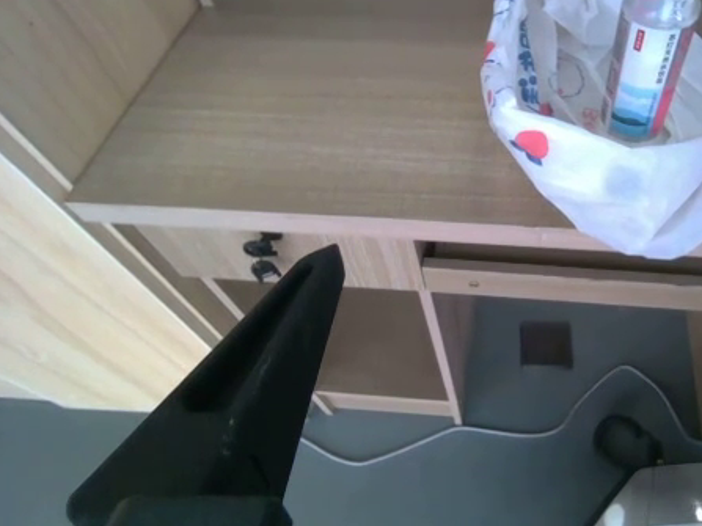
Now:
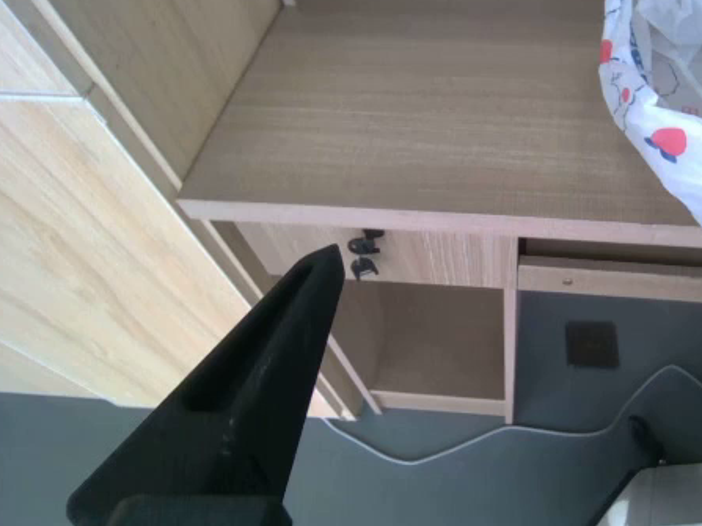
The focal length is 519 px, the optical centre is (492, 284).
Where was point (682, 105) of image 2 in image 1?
[584, 107]
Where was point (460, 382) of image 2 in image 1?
[406, 383]
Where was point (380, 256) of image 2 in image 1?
[280, 259]
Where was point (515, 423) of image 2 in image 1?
[465, 423]
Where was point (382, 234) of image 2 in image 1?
[280, 237]
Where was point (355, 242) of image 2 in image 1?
[251, 245]
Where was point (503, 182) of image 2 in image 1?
[393, 185]
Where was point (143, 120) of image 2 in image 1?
[21, 123]
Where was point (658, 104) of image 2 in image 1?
[518, 107]
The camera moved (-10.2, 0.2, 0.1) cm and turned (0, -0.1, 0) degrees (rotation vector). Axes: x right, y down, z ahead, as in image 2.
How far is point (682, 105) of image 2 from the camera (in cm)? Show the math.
Match in image 1: (584, 107)
Lens distortion: small
Without the rotation = (584, 107) rotated by (0, 0.1, 0) degrees = (585, 107)
Shift in x = 585 - 682 = -97 px
Pixels from centre = 585 - 492 = 93 px
Depth = (focal length * move right - pixels from centre * move ahead) / shift = (519 * (-10.2) - 93 * 0.1) / (-97) = (-5293.8 - 9.3) / (-97) = -5303.1 / (-97) = 54.7 cm
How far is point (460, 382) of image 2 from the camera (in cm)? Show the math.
Match in image 1: (406, 383)
Lens distortion: small
Without the rotation = (406, 383) rotated by (0, 0.1, 0) degrees = (407, 383)
Shift in x = 407 - 460 = -53 px
Pixels from centre = 407 - 492 = -85 px
Depth = (focal length * move right - pixels from centre * move ahead) / shift = (519 * (-10.2) - (-85) * 0.1) / (-53) = (-5293.8 - (-8.5)) / (-53) = -5285.3 / (-53) = 99.7 cm
